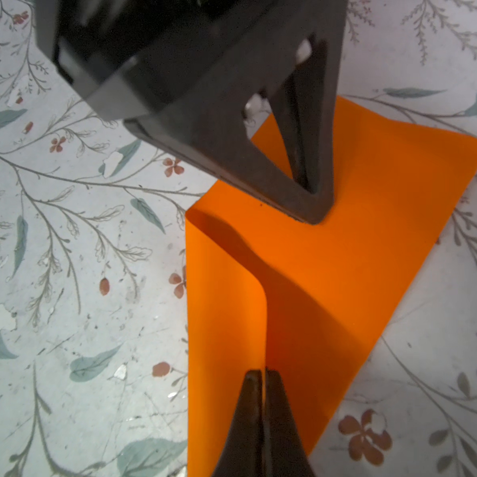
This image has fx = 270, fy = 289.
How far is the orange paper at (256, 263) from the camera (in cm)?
11.8
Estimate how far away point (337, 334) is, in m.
0.107
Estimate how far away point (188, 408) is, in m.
0.108
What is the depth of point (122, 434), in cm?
11.1
